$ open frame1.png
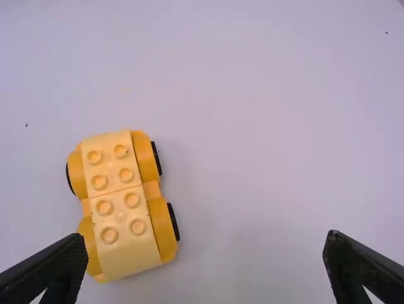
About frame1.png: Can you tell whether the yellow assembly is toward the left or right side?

Left.

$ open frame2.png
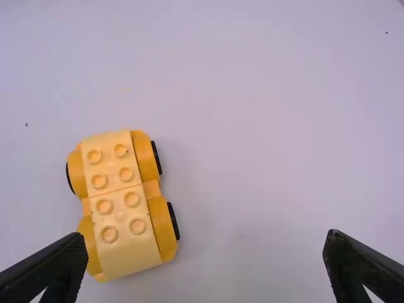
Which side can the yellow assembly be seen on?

Left.

